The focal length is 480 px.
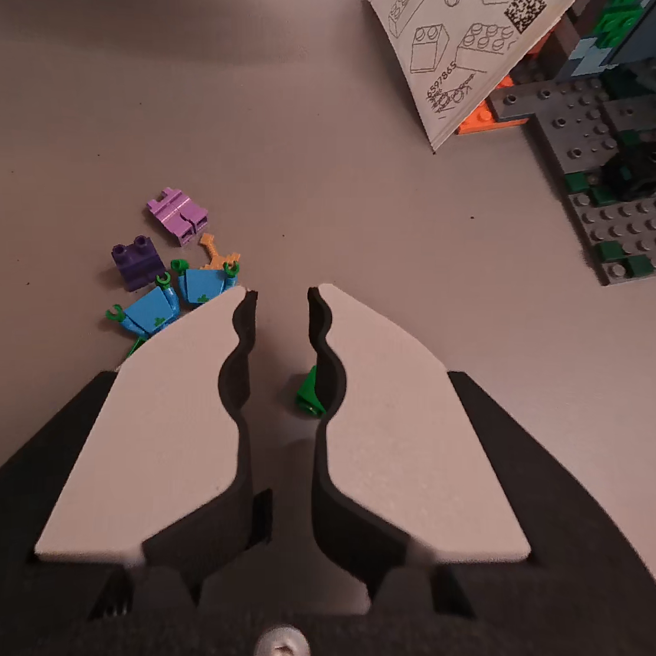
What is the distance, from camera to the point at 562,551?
0.220 ft

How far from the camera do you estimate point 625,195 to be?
0.20 m

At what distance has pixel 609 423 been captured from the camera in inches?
7.00

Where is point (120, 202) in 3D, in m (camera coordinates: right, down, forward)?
(-0.084, -0.051, 0.182)

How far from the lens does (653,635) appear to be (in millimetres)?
59

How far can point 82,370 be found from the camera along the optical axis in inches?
6.27

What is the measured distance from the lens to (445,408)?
89 mm

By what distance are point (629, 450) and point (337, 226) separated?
130 millimetres

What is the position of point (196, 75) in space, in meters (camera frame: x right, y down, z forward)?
(-0.061, -0.114, 0.208)

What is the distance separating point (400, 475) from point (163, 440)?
3.9cm

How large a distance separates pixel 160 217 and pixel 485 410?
5.46 inches

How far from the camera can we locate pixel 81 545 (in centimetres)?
6.1

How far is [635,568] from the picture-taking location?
66mm

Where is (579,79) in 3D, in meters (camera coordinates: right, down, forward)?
(0.111, -0.112, 0.225)

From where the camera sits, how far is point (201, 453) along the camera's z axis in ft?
0.25

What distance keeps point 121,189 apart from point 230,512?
15.9 cm
